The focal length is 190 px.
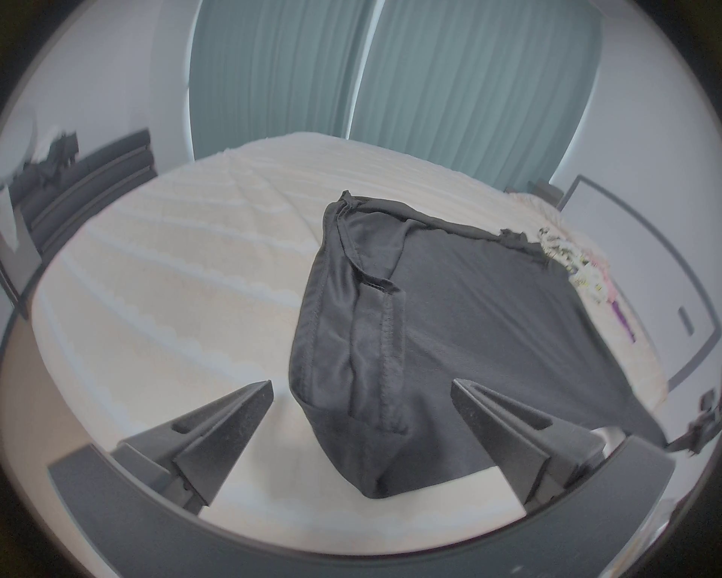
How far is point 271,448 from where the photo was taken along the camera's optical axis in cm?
9.6

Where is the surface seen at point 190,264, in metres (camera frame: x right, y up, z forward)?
(-0.192, 0.027, 0.176)

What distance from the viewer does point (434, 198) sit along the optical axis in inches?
18.82

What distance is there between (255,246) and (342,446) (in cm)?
22.1

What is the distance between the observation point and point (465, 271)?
26.1 centimetres

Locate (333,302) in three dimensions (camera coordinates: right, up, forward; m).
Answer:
(-0.024, -0.013, 0.175)

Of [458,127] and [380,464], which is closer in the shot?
[380,464]

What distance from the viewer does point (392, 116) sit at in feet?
3.674

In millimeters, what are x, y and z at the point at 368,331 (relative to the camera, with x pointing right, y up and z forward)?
(7, -36, 164)

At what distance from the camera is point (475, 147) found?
46.04 inches

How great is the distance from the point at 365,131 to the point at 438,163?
0.622 metres

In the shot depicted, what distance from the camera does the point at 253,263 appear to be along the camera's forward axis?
0.197 m

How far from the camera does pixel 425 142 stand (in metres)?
1.220

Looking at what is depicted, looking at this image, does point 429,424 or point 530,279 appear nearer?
point 429,424

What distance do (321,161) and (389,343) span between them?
0.583 m

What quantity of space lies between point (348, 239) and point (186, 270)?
19.6 centimetres

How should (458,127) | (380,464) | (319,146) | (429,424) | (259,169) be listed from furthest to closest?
(458,127) → (319,146) → (259,169) → (429,424) → (380,464)

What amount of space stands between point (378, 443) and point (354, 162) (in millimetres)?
702

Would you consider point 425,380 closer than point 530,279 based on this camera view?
Yes

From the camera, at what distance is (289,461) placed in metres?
0.092

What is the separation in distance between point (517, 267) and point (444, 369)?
311 millimetres

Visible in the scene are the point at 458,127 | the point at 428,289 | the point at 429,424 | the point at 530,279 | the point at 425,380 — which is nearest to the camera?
the point at 429,424

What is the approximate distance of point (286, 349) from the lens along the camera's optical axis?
5.69 inches
